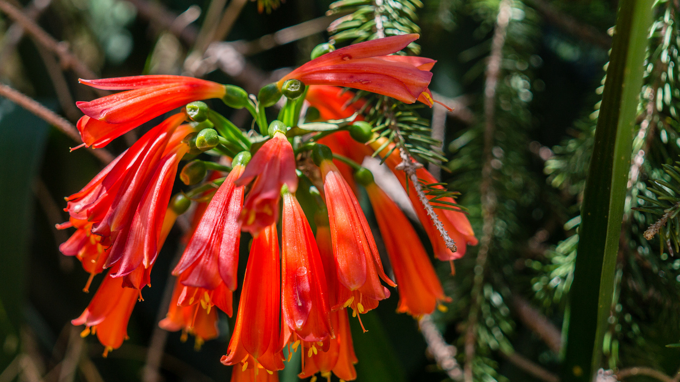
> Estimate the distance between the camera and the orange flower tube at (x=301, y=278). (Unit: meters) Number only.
0.158
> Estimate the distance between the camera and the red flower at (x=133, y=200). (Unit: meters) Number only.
0.170
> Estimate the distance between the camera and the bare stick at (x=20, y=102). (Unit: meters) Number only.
0.205
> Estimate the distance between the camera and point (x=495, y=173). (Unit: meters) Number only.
0.254
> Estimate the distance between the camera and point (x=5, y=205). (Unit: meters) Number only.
0.276
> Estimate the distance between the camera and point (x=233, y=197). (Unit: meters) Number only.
0.164
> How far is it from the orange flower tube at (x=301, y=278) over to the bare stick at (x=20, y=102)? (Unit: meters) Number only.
0.139
